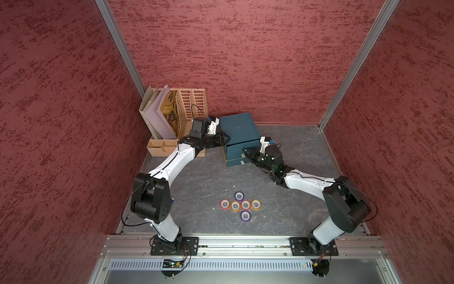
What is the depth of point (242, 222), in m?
0.82
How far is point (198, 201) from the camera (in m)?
0.89
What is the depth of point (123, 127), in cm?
88.2
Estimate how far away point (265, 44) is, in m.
0.84
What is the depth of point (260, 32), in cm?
80.1
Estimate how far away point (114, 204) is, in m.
0.81
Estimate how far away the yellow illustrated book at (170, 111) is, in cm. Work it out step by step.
Real size ≈ 22.4 cm
Edges: (168, 92), (172, 130)
Size in the image = √((172 - 168)² + (130 - 92)²) = 38 px
Focal length ≈ 170 px
Depth = focal length × real size / size in the image = 170 × 22.4 / 38 = 100.2 cm
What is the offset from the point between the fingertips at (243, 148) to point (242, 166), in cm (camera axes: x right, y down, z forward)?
0.0, 11.0, 14.0
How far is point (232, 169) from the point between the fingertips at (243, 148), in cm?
19.0
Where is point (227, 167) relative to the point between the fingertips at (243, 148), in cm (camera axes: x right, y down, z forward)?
-8.5, 11.3, 13.2
